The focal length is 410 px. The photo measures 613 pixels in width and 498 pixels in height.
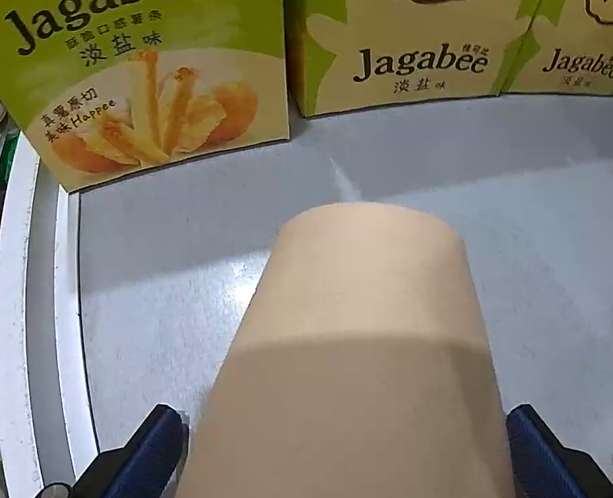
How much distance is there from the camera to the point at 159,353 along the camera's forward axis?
0.411 ft

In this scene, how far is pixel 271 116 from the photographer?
0.502 feet

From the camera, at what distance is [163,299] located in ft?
0.441

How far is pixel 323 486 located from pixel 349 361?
27 millimetres

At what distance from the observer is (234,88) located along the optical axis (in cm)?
13.7

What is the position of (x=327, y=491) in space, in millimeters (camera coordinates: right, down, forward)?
(3, 44, 64)

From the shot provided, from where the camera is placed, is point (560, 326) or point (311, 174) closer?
point (560, 326)

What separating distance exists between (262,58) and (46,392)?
133 mm

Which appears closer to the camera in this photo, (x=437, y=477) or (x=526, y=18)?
(x=437, y=477)

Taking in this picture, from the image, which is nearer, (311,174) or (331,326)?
(331,326)

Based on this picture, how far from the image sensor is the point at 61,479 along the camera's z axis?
9.7 cm

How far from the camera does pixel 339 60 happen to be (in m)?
0.146

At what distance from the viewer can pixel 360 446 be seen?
0.069 meters

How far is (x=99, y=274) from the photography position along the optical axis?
5.52 inches

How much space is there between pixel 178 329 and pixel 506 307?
0.114 metres

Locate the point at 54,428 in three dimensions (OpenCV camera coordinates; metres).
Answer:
(-0.085, 0.055, 0.106)

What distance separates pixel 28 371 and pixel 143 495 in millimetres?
60
